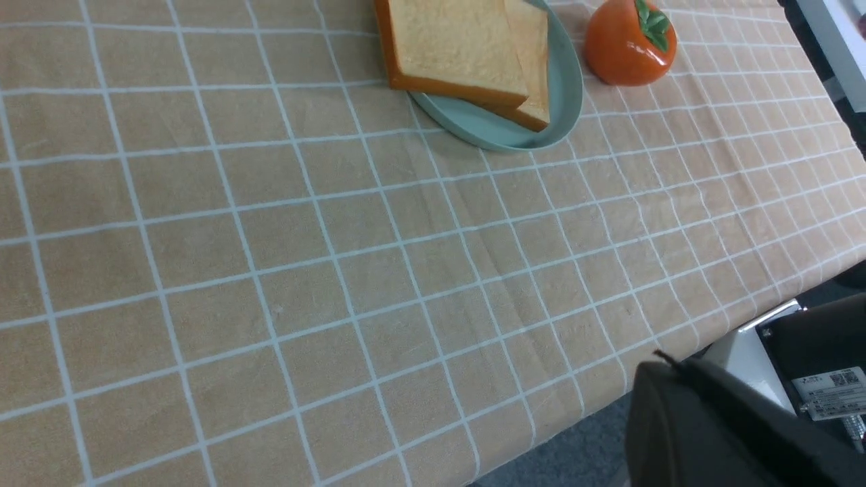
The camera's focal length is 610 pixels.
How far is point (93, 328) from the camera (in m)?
0.294
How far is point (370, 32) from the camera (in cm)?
44.5
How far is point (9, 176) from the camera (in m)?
0.297
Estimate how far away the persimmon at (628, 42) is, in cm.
55.6
